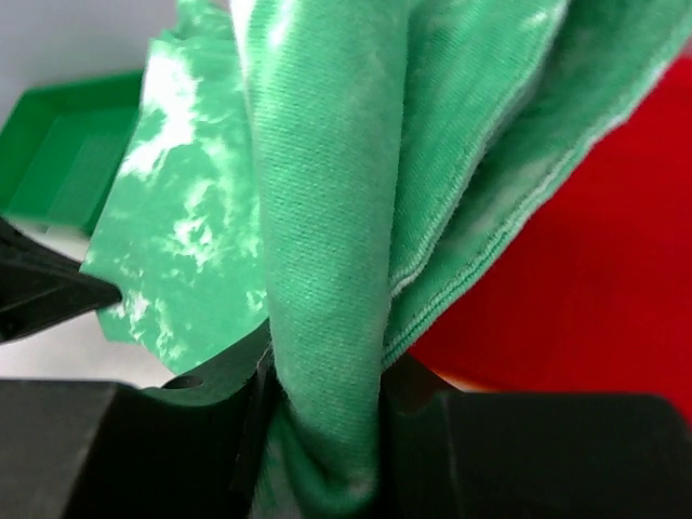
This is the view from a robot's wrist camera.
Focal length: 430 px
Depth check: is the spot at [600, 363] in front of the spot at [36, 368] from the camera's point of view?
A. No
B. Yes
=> B
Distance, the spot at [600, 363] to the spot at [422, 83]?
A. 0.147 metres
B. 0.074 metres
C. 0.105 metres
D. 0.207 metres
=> D
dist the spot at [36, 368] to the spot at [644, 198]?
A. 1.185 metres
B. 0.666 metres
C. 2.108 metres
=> B
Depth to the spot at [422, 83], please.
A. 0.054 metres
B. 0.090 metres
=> B
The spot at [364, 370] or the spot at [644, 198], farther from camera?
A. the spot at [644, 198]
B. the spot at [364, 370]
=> A
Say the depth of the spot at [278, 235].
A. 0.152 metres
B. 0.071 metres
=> B
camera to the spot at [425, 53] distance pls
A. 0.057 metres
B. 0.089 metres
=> B
